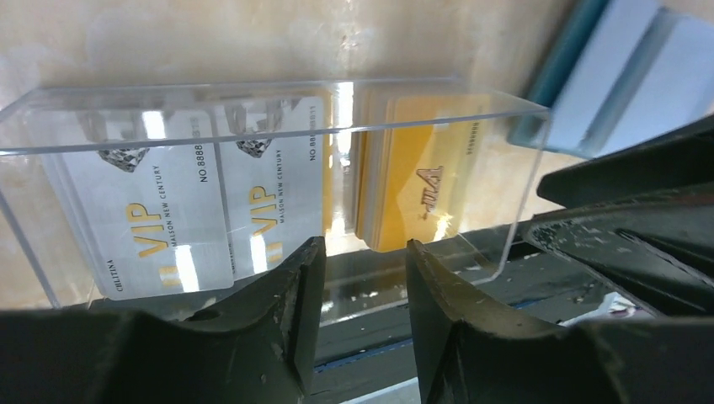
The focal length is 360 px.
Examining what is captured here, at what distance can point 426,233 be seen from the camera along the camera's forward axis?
0.691ft

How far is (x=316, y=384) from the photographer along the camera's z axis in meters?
0.277

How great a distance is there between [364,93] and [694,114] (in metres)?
0.240

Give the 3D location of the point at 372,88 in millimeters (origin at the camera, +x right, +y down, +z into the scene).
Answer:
(5, -56, 179)

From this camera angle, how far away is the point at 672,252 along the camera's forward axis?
12.9 cm

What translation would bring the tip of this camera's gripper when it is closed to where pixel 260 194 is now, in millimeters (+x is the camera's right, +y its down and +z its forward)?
(-46, -23, 15)

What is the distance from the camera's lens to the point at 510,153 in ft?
0.804

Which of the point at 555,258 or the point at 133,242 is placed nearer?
the point at 133,242

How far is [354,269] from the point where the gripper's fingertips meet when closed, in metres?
0.096

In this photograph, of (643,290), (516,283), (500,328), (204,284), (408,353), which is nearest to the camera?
(500,328)

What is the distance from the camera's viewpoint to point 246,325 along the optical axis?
0.061 m

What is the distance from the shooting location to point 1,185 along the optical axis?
140 millimetres

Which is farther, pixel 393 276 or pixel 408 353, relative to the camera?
pixel 408 353

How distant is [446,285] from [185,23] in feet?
0.440

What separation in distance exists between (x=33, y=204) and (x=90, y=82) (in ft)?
0.190

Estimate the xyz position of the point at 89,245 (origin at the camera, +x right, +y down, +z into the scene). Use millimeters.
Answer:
(-111, 18, 146)

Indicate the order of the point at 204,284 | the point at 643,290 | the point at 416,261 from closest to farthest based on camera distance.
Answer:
1. the point at 416,261
2. the point at 643,290
3. the point at 204,284

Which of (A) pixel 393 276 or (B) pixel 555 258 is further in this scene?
(B) pixel 555 258

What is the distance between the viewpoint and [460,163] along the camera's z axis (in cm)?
19.4

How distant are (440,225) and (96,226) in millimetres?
166

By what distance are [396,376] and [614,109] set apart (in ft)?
0.881

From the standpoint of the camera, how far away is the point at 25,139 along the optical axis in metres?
0.134

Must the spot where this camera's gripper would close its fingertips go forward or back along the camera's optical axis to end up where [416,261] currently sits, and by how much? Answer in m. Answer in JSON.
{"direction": "back", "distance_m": 0.033}

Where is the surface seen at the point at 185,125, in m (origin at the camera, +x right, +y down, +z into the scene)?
(-0.066, -0.028, 0.135)

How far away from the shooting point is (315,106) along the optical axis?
15.9 centimetres

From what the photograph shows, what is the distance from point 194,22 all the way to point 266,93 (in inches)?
1.45

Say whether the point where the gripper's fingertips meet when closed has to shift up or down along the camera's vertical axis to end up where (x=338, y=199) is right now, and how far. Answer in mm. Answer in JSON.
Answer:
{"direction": "up", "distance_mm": 21}
